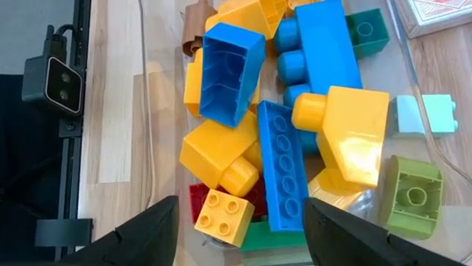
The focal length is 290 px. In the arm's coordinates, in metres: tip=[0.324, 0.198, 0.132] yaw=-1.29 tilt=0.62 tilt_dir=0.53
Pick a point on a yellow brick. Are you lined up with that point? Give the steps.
Yellow brick: at (227, 211)
Spot straight below the gripper: (255, 219)
Gap right in the picture ~ -0.018 m
Gap up in the picture ~ 0.005 m
Picture right, in the arm's axes = (cos(yaw), sin(yaw)) = (cos(-1.29), sin(-1.29)) = (0.277, -0.961)
Picture up, in the arm's axes = (-sin(yaw), cos(yaw)) = (0.961, 0.277)
Move = gap right * picture right + gap up * picture up = -0.018 * (0.277, -0.961) + 0.005 * (0.961, 0.277) = (0.000, 0.019) m
Goal = tip + move = (0.324, 0.198) + (0.000, 0.019) = (0.324, 0.217) m
Length of the move = sqrt(0.000**2 + 0.019**2) = 0.019 m
Lined up (within 0.02 m)? 0.019 < 0.02, so yes
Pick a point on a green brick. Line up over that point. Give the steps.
Green brick: at (412, 193)
Spot straight below the gripper: (255, 219)
Gap right in the picture ~ 0.118 m
Gap up in the picture ~ 0.019 m
Picture right, in the arm's axes = (cos(yaw), sin(yaw)) = (cos(-1.29), sin(-1.29)) = (0.277, -0.961)
Picture up, in the arm's axes = (-sin(yaw), cos(yaw)) = (0.961, 0.277)
Move = gap right * picture right + gap up * picture up = 0.118 * (0.277, -0.961) + 0.019 * (0.961, 0.277) = (0.051, -0.108) m
Goal = tip + move = (0.324, 0.198) + (0.051, -0.108) = (0.375, 0.090) m
Length of the move = sqrt(0.051**2 + (-0.108)**2) = 0.119 m
Lined up already (within 0.02 m)? 0.119 >= 0.02, so no
